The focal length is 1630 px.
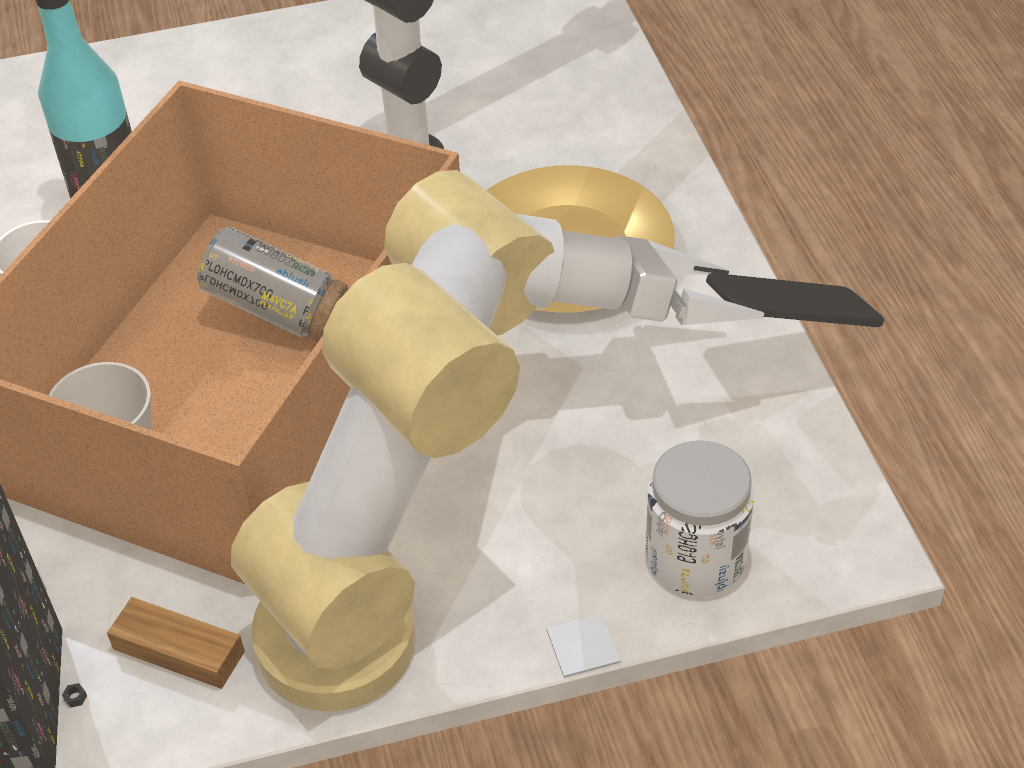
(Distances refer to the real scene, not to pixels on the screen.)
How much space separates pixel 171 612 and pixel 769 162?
6.861ft

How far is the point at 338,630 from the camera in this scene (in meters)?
1.224

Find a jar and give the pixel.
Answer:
(699, 517)

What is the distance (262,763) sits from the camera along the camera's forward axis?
1279mm

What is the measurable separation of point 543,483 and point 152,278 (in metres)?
0.469

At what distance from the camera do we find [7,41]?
138.95 inches

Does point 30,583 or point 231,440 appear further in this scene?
point 231,440

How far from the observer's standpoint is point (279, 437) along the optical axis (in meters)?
1.303

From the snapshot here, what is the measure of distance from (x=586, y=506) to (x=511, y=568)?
0.303 feet

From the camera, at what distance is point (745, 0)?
11.604 feet

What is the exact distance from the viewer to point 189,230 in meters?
1.666

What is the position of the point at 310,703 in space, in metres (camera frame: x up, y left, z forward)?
(-0.253, 0.159, 1.286)

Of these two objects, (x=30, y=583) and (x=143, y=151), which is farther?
(x=143, y=151)

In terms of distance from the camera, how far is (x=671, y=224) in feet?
5.380

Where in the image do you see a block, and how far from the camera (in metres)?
(176, 642), 1.315 metres

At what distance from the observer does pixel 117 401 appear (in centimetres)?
146.7

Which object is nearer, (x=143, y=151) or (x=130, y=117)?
(x=143, y=151)

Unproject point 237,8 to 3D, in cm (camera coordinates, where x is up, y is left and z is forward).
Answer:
(82.8, 60.5, 358.2)

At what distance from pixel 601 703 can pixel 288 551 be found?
1.234m
